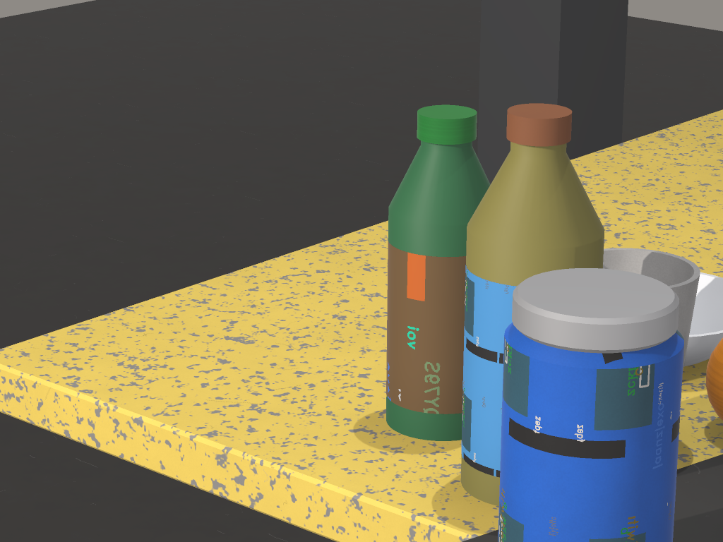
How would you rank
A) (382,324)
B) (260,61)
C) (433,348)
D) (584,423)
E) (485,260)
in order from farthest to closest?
(260,61)
(382,324)
(433,348)
(485,260)
(584,423)

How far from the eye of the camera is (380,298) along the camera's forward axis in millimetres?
1304

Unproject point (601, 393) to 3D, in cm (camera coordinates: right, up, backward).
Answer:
(9.7, -5.0, -86.0)

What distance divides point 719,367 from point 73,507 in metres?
2.071

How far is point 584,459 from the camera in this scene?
0.870 meters

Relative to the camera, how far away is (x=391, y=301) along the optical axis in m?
1.086

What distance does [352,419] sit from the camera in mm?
1117

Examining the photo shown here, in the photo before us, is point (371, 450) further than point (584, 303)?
Yes

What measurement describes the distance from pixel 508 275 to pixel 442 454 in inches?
5.32

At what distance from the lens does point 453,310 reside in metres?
1.068

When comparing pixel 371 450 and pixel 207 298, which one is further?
pixel 207 298

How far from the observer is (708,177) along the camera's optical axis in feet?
5.160

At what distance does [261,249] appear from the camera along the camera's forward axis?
13.811 feet

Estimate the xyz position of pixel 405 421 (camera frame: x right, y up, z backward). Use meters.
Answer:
(0.023, -0.078, -1.094)

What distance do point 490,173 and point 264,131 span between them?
2105mm

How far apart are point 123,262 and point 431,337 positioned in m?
3.093

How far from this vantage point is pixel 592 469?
0.871 meters
